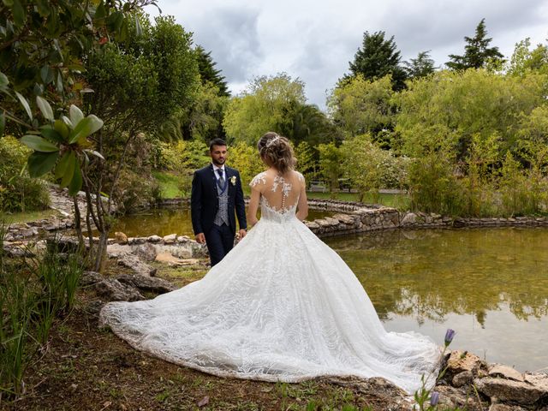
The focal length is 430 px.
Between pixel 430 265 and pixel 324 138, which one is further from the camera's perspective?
pixel 324 138

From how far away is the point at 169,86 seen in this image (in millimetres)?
5078

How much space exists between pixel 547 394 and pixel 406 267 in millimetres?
5109

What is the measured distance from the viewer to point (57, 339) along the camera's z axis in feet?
9.78

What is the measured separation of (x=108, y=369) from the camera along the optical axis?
8.79 ft

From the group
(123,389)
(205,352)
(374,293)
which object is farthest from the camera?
(374,293)

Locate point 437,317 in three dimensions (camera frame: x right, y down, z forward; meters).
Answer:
(2.08, 1.42, 5.50)

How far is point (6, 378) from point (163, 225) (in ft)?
37.2

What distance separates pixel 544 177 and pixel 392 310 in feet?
39.6

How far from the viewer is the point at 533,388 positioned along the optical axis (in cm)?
304

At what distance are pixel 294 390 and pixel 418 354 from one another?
4.40ft

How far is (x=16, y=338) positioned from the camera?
84.3 inches

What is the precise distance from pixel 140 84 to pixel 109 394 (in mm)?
3421

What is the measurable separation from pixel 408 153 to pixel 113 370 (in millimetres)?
17731

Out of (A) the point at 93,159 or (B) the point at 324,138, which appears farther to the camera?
(B) the point at 324,138

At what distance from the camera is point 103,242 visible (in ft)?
18.3

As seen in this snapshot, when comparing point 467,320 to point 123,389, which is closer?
point 123,389

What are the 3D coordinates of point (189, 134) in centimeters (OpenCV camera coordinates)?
(-686, -582, 3512)

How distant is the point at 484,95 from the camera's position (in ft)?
70.6

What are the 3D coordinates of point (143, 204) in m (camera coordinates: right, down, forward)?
(-5.07, -0.05, 16.77)

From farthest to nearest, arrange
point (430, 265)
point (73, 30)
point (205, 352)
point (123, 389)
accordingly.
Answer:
point (430, 265)
point (205, 352)
point (123, 389)
point (73, 30)

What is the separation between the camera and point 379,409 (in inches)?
96.2

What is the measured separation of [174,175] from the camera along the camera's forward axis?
26.3m
